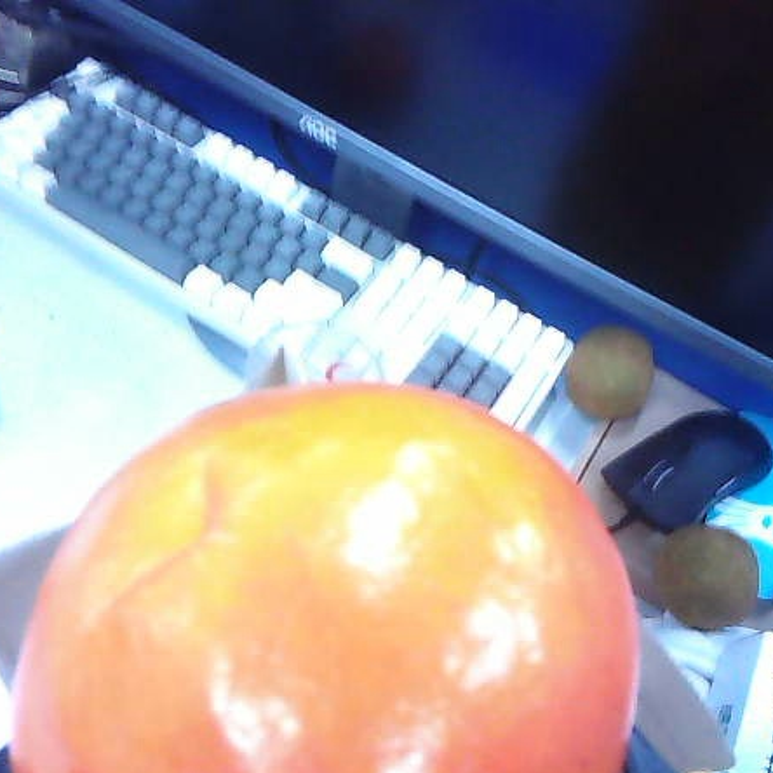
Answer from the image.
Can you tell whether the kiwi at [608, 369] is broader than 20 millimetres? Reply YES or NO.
YES
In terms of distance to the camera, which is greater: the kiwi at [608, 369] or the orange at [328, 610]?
the kiwi
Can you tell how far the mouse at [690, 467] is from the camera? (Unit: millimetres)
about 499 millimetres
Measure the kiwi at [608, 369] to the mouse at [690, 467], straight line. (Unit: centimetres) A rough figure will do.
about 9 centimetres
